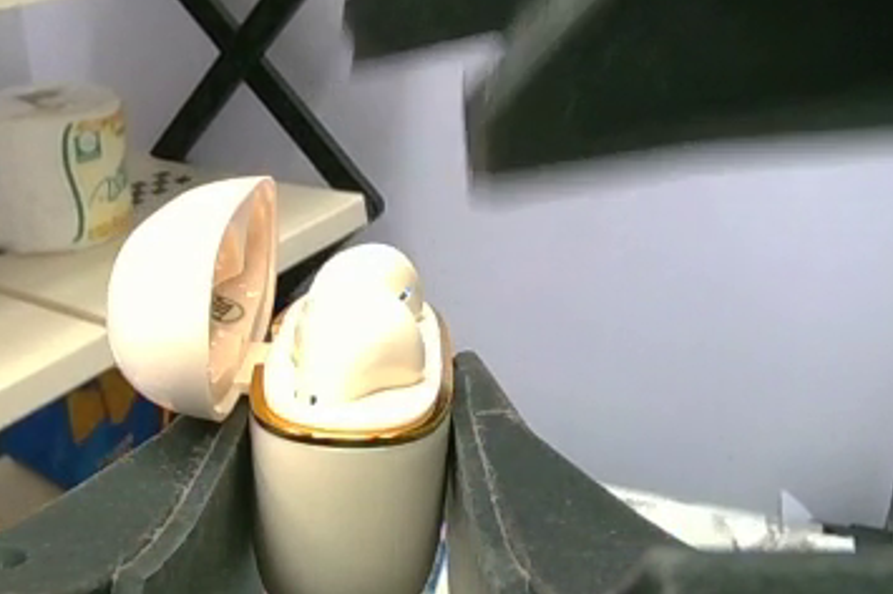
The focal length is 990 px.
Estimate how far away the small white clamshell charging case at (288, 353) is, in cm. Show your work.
Real span ≈ 5.0 cm
Endpoints: (183, 193), (431, 569)
Span in the image = √((431 - 183)² + (569 - 193)²) = 450 px
Distance = focal length · real span / span in the image = 990 · 5.0 / 450 = 11.0 cm
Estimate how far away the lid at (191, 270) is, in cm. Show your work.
Real span ≈ 2.4 cm
Endpoints: (191, 190), (191, 414)
Span in the image = 414 - 190 = 224 px
Distance = focal length · real span / span in the image = 990 · 2.4 / 224 = 10.6 cm
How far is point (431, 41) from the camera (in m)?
0.186
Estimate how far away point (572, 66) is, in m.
0.121
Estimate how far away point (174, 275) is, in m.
0.100
